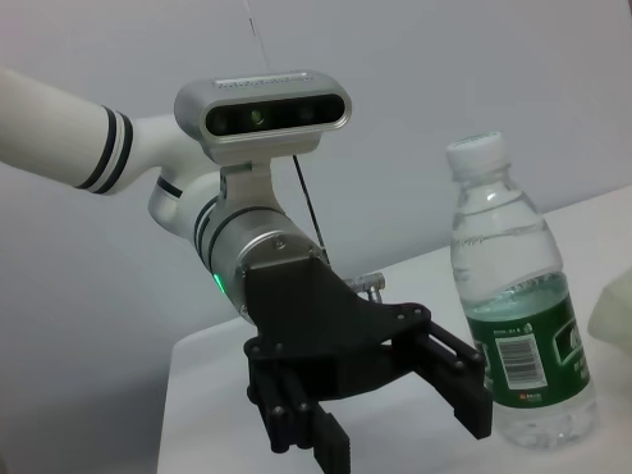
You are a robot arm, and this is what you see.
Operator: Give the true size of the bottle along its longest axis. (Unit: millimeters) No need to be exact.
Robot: about 179 mm
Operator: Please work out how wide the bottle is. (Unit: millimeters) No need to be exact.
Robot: about 58 mm
